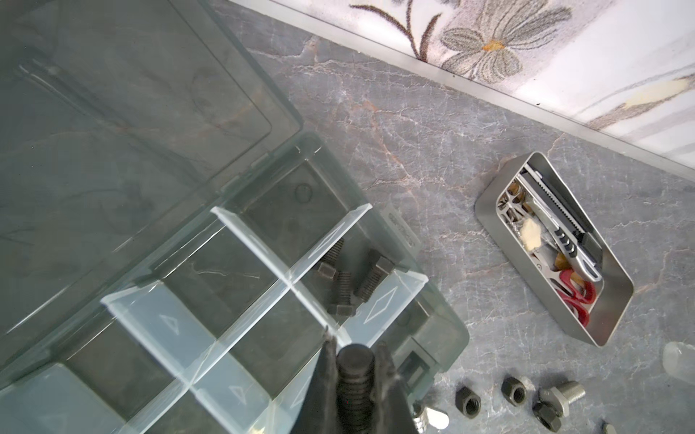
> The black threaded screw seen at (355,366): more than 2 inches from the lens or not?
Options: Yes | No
Yes
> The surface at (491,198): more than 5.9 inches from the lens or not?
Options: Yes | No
Yes
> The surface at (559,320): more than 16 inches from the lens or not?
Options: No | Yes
No
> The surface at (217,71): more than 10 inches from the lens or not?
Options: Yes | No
No
